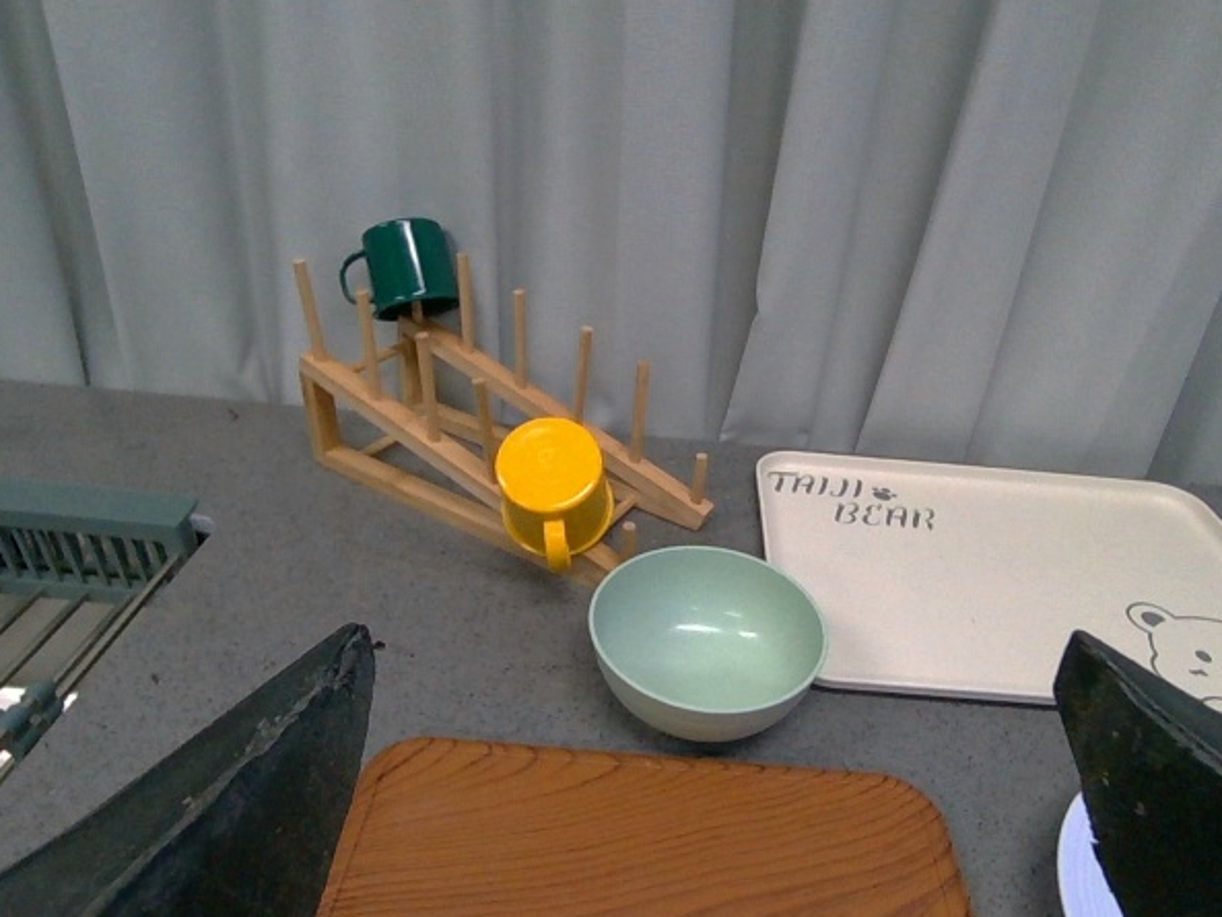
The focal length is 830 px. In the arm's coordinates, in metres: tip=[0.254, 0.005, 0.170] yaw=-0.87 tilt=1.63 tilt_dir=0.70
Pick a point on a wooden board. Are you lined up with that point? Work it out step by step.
Wooden board: pixel (633, 866)
Where the gripper would land, going straight down: below the image
Gap right in the image: about -0.002 m
Gap up in the image: about 0.187 m
Image right, in the arm's axes = (cos(yaw), sin(yaw)) = (cos(-0.87), sin(-0.87)) = (0.645, -0.764)
Image up, in the arm's axes = (-sin(yaw), cos(yaw)) = (0.764, 0.645)
Move = gap right * image right + gap up * image up = -0.002 * (0.645, -0.764) + 0.187 * (0.764, 0.645) = (0.142, 0.122) m
Goal = tip + move = (0.254, 0.005) + (0.142, 0.122) = (0.396, 0.127) m
Length of the move = sqrt(0.142^2 + 0.122^2) = 0.187 m
Lined up (within 0.02 m)? 0.187 >= 0.02, so no
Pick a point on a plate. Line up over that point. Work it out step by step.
Plate: pixel (1076, 905)
Where the gripper would land, going straight down: below the image
Gap right in the image: about 0.198 m
Gap up in the image: about 0.163 m
Image right, in the arm's axes = (cos(yaw), sin(yaw)) = (cos(-0.87), sin(-0.87)) = (0.645, -0.764)
Image up, in the arm's axes = (-sin(yaw), cos(yaw)) = (0.764, 0.645)
Move = gap right * image right + gap up * image up = 0.198 * (0.645, -0.764) + 0.163 * (0.764, 0.645) = (0.252, -0.046) m
Goal = tip + move = (0.254, 0.005) + (0.252, -0.046) = (0.506, -0.041) m
Length of the move = sqrt(0.252^2 + (-0.046)^2) = 0.256 m
Lined up before the move (within 0.02 m)? 0.256 >= 0.02, so no
